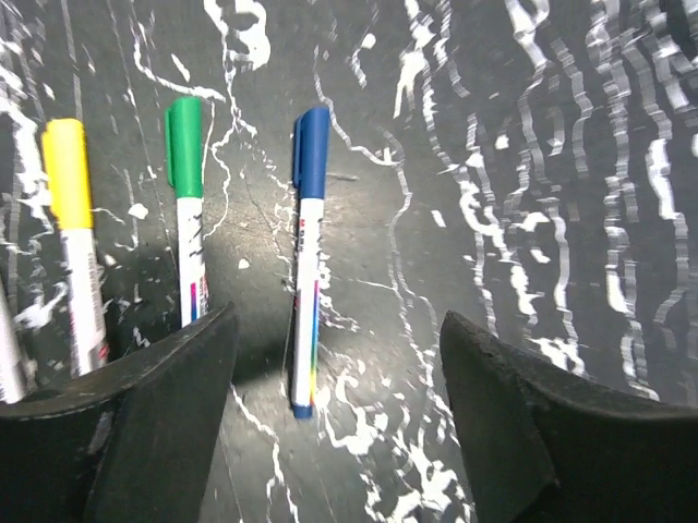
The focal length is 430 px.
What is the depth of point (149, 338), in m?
0.180
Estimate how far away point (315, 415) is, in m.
0.203
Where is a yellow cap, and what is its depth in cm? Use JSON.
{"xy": [63, 136], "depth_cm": 16.0}
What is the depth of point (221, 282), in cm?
18.9
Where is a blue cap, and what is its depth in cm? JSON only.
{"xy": [313, 124], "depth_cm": 18.7}
